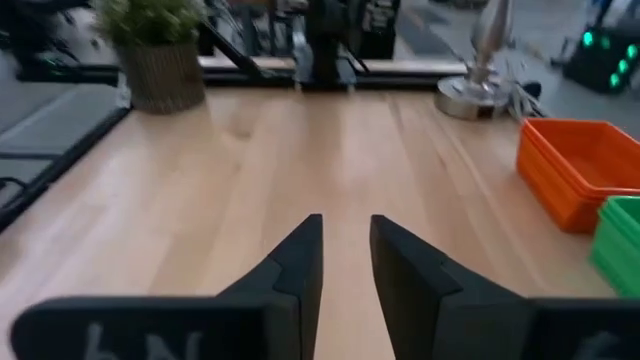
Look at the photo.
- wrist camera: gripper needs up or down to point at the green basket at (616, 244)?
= down
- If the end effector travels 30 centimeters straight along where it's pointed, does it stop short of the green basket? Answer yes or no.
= no
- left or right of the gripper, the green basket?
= right
